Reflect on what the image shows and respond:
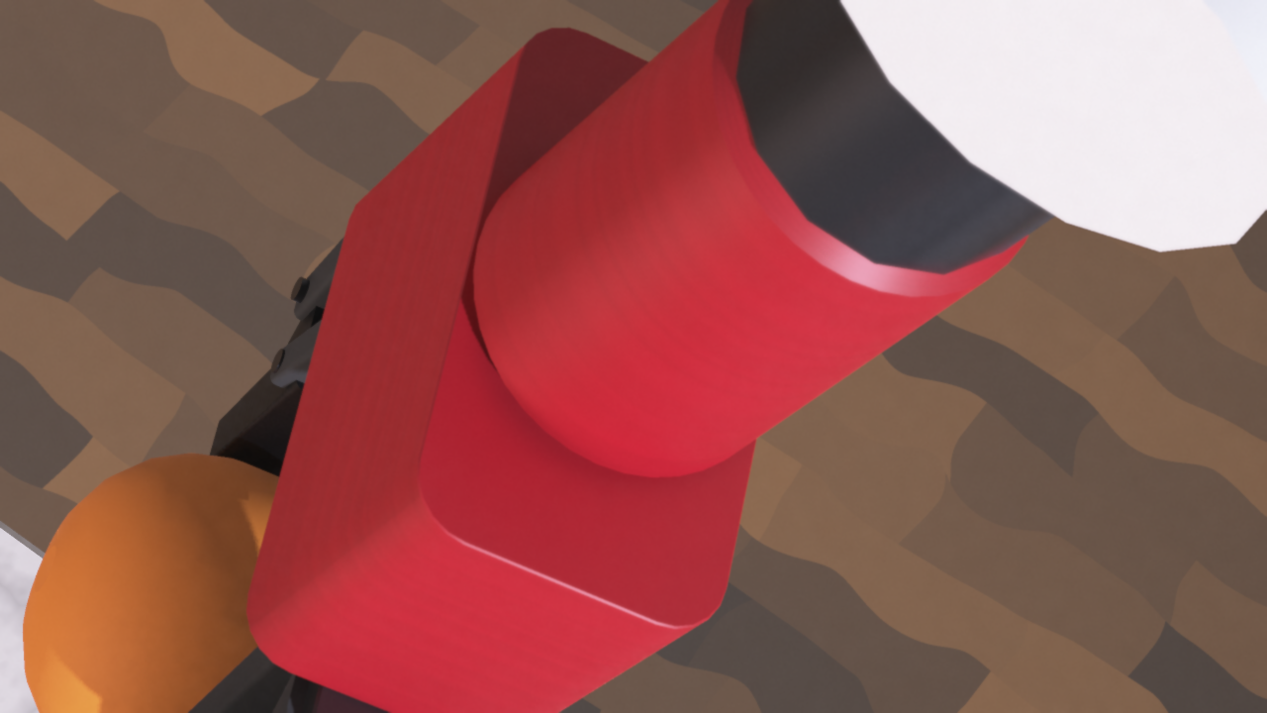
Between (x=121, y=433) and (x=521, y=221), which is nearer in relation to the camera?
(x=521, y=221)

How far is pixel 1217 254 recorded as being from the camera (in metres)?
2.01

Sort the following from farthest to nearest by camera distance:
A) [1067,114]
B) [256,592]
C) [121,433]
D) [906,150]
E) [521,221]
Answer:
[121,433] → [256,592] → [521,221] → [906,150] → [1067,114]

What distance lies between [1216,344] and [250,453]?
1332 mm

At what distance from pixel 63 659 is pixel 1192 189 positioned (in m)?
0.29

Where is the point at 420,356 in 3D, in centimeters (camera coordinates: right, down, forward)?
(-3.1, 0.0, 56.7)

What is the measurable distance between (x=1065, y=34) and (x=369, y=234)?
0.669 feet

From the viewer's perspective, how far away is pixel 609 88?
0.59 m

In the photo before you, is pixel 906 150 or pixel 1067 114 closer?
pixel 1067 114

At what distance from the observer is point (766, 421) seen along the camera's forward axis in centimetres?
54.8

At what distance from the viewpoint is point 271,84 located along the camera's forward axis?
80.97 inches

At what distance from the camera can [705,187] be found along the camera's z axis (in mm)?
505

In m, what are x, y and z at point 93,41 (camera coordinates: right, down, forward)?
(-0.288, -0.168, 2.069)

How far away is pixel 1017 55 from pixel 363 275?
18.8 cm

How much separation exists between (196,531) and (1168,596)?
128.9 cm

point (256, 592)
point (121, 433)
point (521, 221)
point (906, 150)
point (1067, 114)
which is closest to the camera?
point (1067, 114)

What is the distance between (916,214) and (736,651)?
1.42 metres

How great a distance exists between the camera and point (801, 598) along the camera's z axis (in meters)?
1.91

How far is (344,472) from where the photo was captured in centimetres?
57.8

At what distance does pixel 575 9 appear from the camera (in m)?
2.08

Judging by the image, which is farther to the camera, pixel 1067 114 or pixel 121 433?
pixel 121 433

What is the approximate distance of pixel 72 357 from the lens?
197.5 cm

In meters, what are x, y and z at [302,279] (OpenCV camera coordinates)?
(-0.059, -0.014, 0.688)
